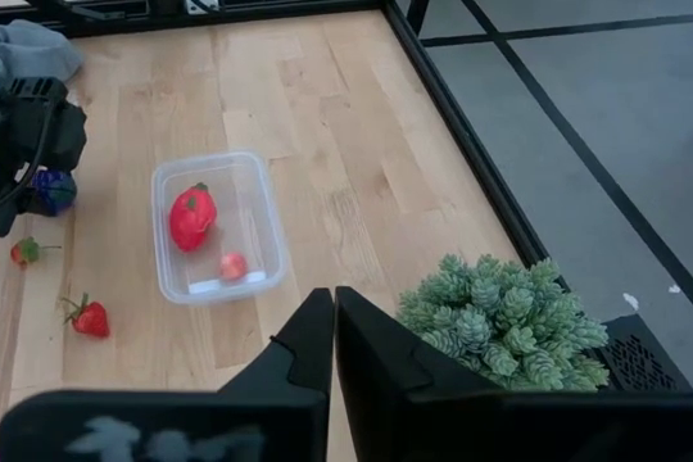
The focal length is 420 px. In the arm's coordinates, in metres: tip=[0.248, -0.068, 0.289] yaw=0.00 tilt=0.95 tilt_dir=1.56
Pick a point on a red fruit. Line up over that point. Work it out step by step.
Red fruit: pixel (193, 213)
Spot straight below the gripper: (297, 448)
Offset right in the image ≈ -0.108 m
Offset up in the image ≈ 0.211 m
Image right, in the arm's axes = (cos(yaw), sin(yaw)) = (cos(0.00), sin(0.00)) = (1.000, 0.000)
Image up, in the arm's axes = (-sin(yaw), cos(yaw)) = (0.000, 1.000)
Move = offset right · image right + offset up · image up = -0.108 · (1.000, 0.000) + 0.211 · (0.000, 1.000) = (-0.108, 0.211) m
New position = tip + move = (0.248, -0.068) + (-0.108, 0.211) = (0.140, 0.143) m
Distance to move = √((-0.108)² + 0.211²) = 0.237 m
Lined up to begin with (within 0.02 m)? 0.237 ≥ 0.02, so no
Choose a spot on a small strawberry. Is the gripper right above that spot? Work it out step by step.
Small strawberry: pixel (87, 318)
Spot straight below the gripper: (297, 448)
Offset right in the image ≈ -0.197 m
Offset up in the image ≈ 0.104 m
Image right, in the arm's axes = (cos(yaw), sin(yaw)) = (cos(0.00), sin(0.00)) = (1.000, 0.000)
Image up, in the arm's axes = (-sin(yaw), cos(yaw)) = (0.000, 1.000)
Move = offset right · image right + offset up · image up = -0.197 · (1.000, 0.000) + 0.104 · (0.000, 1.000) = (-0.197, 0.104) m
New position = tip + move = (0.248, -0.068) + (-0.197, 0.104) = (0.051, 0.036) m
Distance to move = √((-0.197)² + 0.104²) = 0.223 m
Lined up (within 0.02 m)? 0.223 ≥ 0.02, so no
